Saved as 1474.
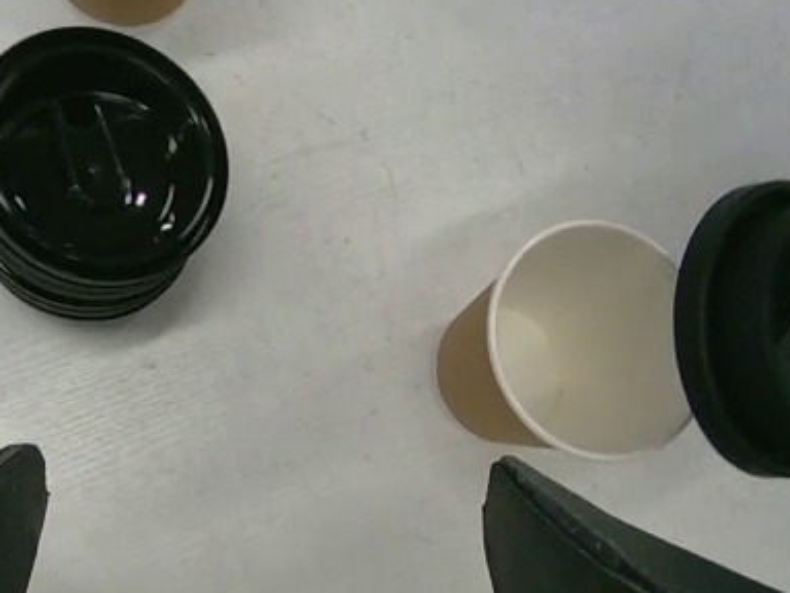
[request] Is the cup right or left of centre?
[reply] right
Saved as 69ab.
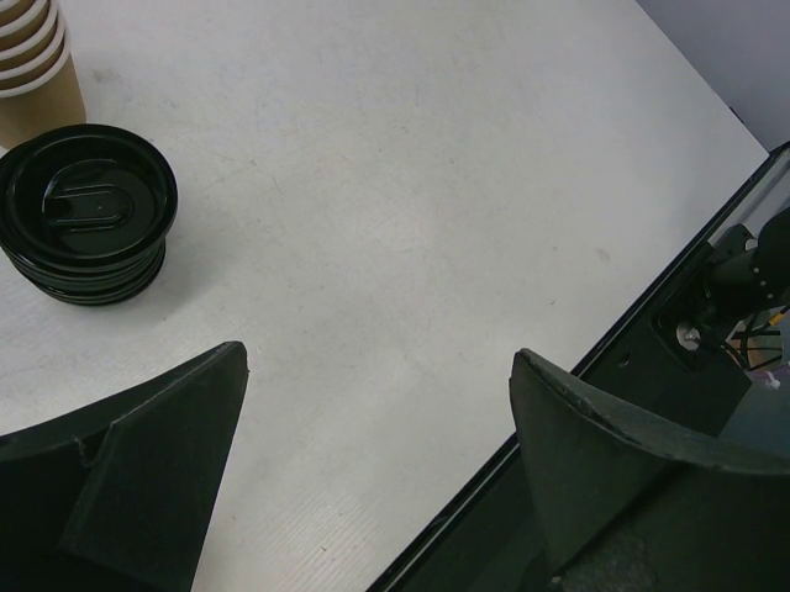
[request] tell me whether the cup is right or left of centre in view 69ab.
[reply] left
